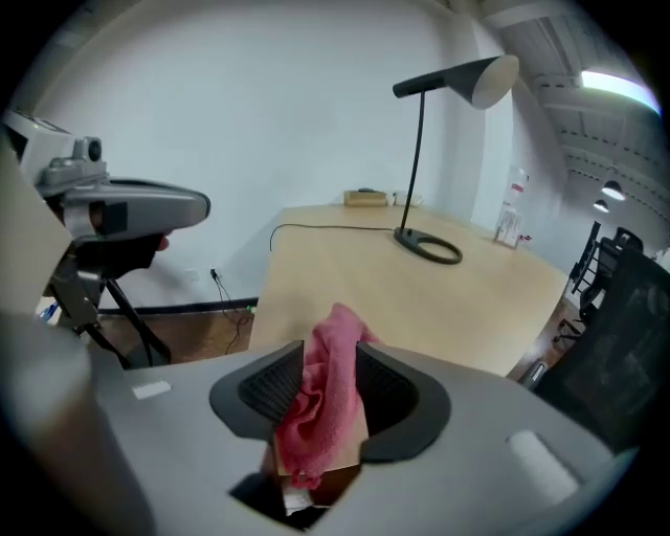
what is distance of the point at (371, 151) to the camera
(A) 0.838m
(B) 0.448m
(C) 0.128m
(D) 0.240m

(A) 0.838m

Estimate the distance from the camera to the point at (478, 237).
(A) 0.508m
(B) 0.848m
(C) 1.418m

(A) 0.508m

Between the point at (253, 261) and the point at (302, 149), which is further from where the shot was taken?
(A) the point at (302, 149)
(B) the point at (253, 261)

(B) the point at (253, 261)

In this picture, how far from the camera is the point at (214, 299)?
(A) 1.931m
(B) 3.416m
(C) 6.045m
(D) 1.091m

(D) 1.091m

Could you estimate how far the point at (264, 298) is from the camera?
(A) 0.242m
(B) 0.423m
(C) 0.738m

(A) 0.242m

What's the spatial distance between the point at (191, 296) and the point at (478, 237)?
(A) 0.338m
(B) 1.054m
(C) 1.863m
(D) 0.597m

(C) 1.863m

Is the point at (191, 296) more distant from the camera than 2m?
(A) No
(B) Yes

(A) No

